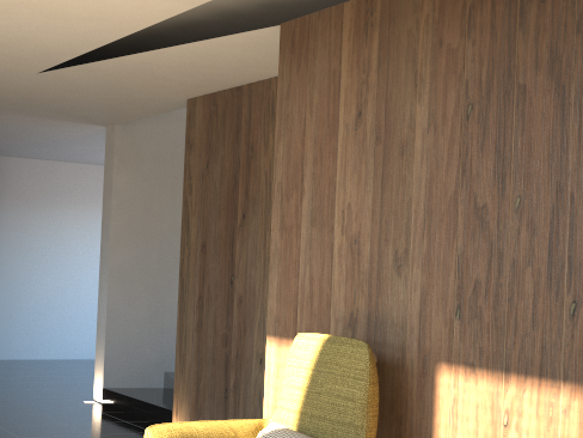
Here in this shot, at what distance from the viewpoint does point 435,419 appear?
4.45 m

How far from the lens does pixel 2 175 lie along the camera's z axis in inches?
546

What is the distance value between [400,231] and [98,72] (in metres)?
3.40

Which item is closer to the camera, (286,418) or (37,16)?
(286,418)

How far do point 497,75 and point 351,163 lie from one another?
1007 mm

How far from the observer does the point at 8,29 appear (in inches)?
239

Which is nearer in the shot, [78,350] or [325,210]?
[325,210]

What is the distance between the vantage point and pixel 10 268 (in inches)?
547

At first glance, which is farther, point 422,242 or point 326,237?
point 326,237

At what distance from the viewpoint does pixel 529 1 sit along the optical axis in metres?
4.14

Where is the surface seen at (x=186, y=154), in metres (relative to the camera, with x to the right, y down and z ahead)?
(-0.83, -0.51, 8.38)

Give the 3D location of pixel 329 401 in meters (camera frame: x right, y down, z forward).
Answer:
(0.16, 0.79, 4.56)

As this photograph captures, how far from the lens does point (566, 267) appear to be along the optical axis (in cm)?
390

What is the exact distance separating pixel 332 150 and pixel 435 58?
819mm

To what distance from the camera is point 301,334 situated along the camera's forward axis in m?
4.93

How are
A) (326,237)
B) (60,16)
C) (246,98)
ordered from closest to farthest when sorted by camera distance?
(326,237) → (60,16) → (246,98)

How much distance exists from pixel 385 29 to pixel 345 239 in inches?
39.2

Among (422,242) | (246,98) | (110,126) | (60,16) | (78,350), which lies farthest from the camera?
(78,350)

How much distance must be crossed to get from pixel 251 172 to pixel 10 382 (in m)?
5.25

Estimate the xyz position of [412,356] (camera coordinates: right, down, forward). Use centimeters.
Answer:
(52, 59, 460)

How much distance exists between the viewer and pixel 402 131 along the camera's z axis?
476 cm

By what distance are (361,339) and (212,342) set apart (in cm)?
308

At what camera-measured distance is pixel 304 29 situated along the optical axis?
5.50 m
